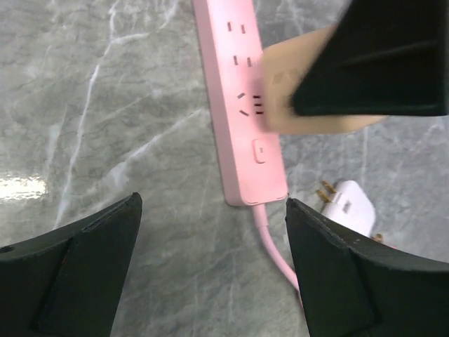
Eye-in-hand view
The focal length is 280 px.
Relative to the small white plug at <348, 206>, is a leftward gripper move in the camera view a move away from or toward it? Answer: Away from
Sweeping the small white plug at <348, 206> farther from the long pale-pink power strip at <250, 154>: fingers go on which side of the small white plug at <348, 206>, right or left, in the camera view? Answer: Left
